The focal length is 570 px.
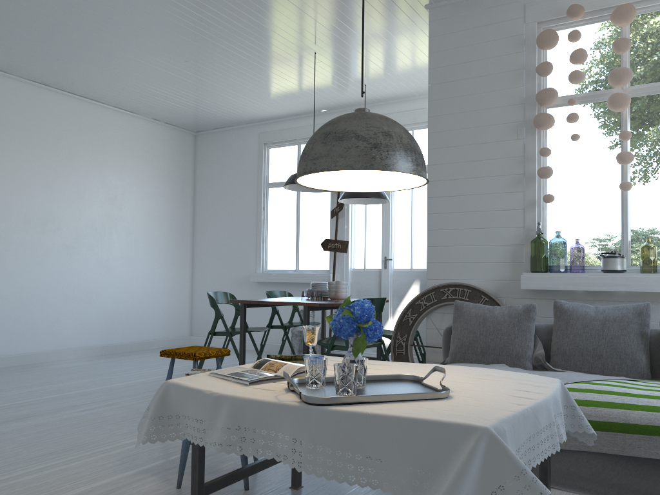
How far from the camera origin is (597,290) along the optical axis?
14.1ft

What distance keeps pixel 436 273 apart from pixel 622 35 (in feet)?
7.87

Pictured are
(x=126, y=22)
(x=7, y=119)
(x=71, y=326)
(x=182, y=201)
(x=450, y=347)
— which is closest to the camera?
(x=450, y=347)

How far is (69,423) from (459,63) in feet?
14.6

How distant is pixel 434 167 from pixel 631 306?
2.04m

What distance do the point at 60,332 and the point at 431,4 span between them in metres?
6.23

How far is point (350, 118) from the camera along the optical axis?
2.40m

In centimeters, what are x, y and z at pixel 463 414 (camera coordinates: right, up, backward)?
(44, -52, -188)

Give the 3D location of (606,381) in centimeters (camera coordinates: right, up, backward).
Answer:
(170, -76, -351)

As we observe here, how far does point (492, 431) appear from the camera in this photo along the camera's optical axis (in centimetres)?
174

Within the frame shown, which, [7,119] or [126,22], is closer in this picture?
[126,22]

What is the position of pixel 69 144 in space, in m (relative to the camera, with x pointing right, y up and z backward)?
(-3.60, 1.58, -7.92)

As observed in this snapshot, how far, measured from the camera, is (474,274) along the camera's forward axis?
495cm

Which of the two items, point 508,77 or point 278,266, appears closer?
point 508,77

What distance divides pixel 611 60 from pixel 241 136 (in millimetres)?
6169

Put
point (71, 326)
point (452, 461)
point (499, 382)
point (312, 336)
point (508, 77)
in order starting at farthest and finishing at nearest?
point (71, 326), point (508, 77), point (312, 336), point (499, 382), point (452, 461)

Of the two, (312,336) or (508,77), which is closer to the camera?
(312,336)

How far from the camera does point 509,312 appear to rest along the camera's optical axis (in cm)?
424

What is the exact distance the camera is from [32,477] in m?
3.24

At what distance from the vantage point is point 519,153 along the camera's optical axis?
189 inches

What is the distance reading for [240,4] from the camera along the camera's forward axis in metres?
5.28

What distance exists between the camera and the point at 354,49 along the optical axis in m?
6.26

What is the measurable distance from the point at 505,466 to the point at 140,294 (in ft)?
26.3
